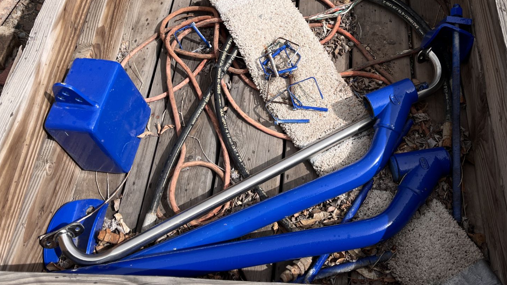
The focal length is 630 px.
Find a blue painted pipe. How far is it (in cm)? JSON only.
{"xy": [300, 242], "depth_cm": 109.1}
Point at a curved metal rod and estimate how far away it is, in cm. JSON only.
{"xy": [221, 197], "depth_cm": 119.0}
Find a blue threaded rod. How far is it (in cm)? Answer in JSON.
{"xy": [455, 124], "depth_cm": 122.0}
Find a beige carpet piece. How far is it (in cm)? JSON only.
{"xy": [284, 21], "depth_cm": 142.2}
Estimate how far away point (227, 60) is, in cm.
139.0
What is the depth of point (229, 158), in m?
1.296
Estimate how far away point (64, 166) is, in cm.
122.6
